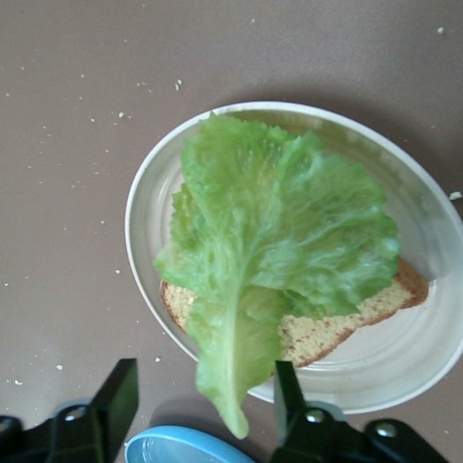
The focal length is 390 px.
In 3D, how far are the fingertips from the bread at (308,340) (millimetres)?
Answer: 87 millimeters in a straight line.
